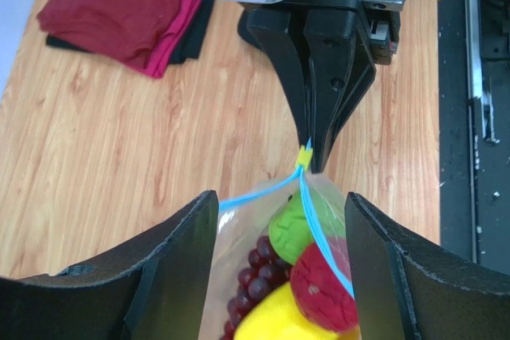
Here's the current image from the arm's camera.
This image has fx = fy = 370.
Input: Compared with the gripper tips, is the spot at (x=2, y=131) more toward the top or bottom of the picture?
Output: Top
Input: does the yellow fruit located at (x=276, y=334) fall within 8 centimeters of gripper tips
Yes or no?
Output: No
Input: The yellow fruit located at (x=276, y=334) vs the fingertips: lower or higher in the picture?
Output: Lower
